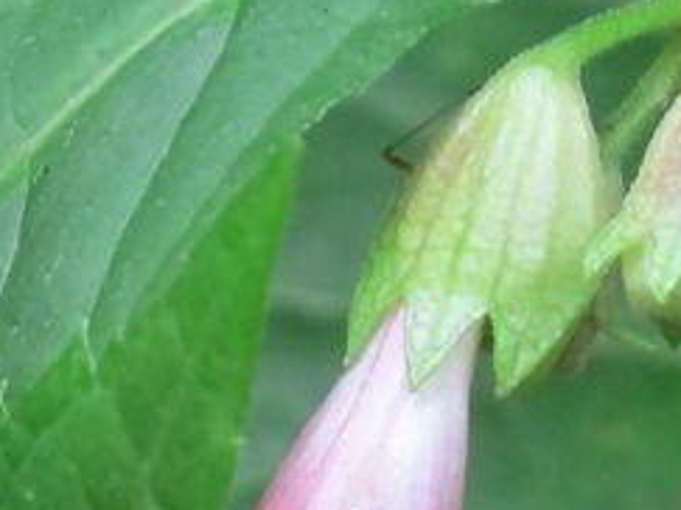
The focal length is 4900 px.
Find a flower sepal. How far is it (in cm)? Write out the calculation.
Location: (497, 228)
Edges: (418, 382), (570, 65)
Span in pixels = sqrt((570 - 418)**2 + (382 - 65)**2) = 352 px
Physical span ~ 1.2 cm
Distance from the camera = focal length * physical span / span in pixels = 4900 * 1.2 / 352 = 16.7 cm
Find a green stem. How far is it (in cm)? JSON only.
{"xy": [662, 12], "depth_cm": 17.1}
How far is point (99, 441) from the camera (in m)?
0.14
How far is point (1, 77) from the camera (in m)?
0.17
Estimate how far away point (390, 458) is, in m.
0.17
